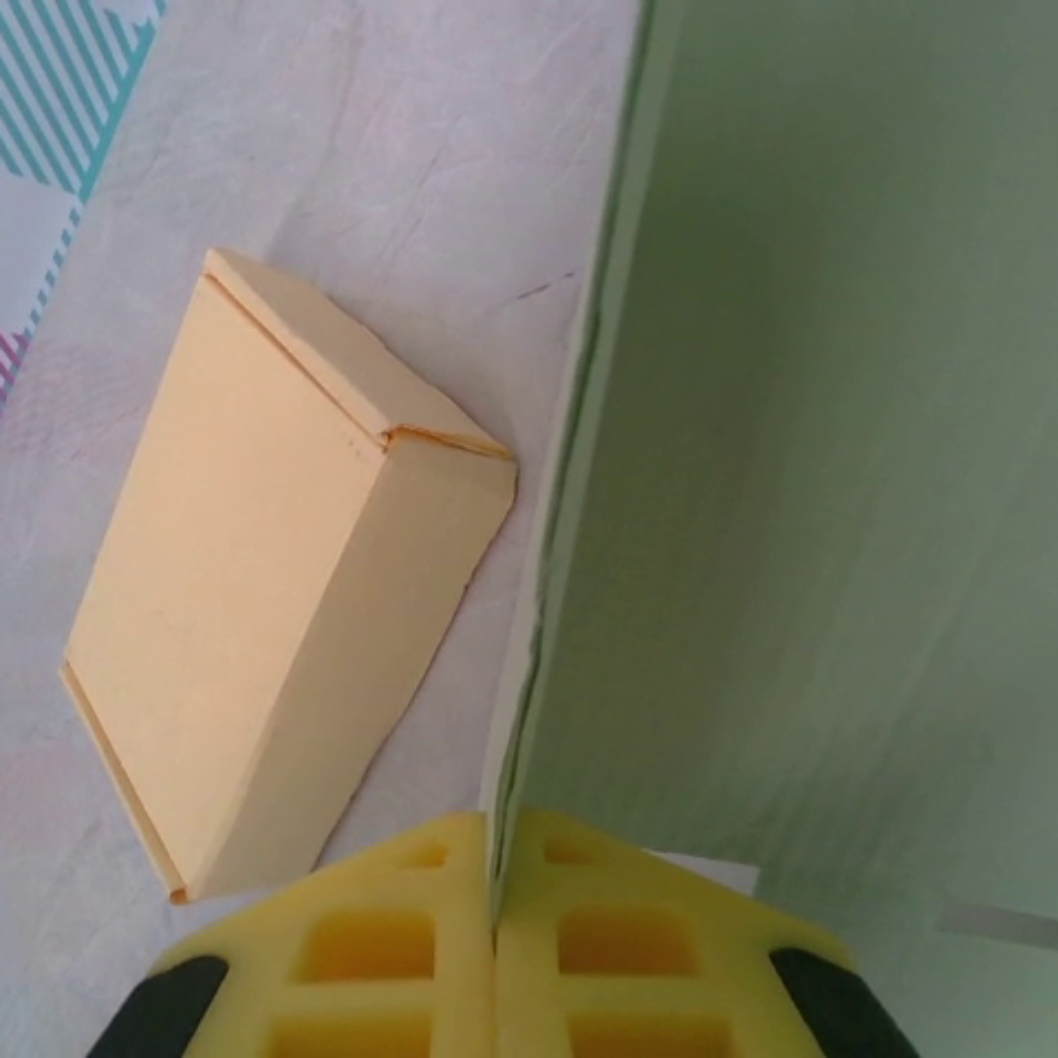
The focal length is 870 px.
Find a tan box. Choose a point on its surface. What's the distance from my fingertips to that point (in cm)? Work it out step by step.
Where the fingertips would meet: at (495, 859), depth ≈ 9.3 cm
Tan box: at (311, 505), depth ≈ 20.4 cm
Forward = object depth - fingertip depth = 20.4 - 9.3 = 11.1 cm
Right of the fingertips ≈ -4.2 cm
Down from the fingertips ≈ -4.1 cm
Total distance = √(forward² + right² + down²) = √(11.1² + (-4.2)² + (-4.1)²) = 12.6 cm
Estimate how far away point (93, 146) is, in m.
0.42
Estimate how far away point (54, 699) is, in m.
0.39
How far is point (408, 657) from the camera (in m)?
0.23
